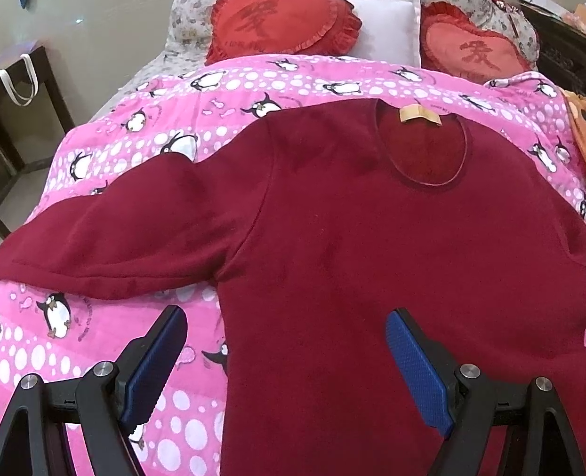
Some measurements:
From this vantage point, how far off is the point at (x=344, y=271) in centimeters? 22.1 centimetres.
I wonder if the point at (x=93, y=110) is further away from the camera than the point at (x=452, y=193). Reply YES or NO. YES.
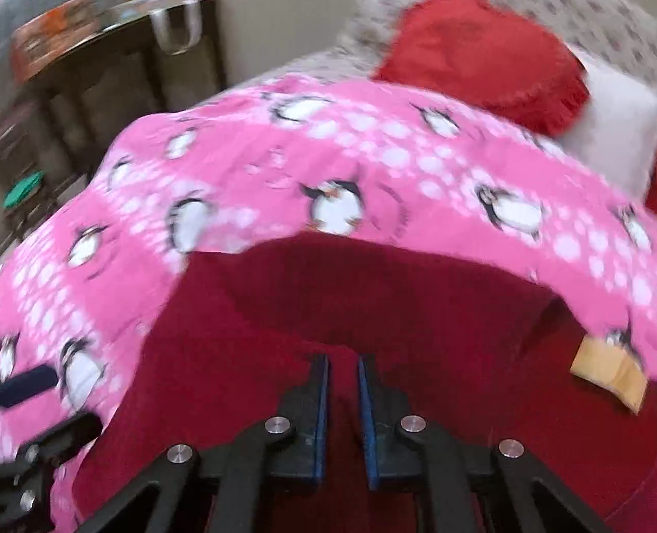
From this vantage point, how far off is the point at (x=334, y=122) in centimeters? 23.0 centimetres.
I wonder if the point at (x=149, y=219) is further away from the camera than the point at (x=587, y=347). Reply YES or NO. YES.
